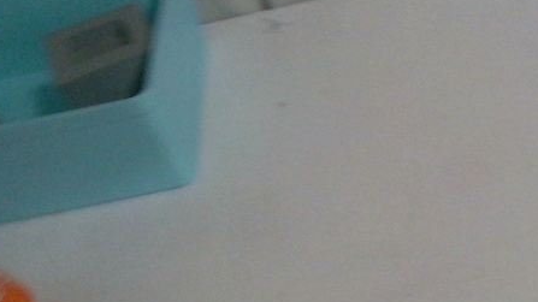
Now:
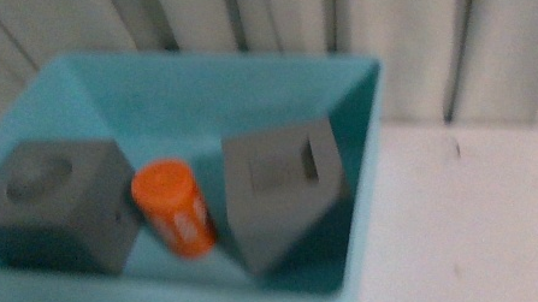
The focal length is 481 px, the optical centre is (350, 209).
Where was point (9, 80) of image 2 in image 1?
out of view
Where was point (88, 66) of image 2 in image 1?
out of view
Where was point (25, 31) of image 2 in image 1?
out of view
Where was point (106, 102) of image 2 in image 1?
out of view
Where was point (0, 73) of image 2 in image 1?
out of view
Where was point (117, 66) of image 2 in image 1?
out of view
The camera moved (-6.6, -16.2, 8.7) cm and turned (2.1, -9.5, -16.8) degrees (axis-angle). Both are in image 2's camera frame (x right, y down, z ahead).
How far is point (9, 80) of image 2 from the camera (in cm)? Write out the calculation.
Match in image 1: out of view, so can't triangulate
Estimated depth ~ 49.6 cm
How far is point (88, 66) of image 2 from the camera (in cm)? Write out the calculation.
Match in image 1: out of view, so can't triangulate
Estimated depth ~ 45.1 cm
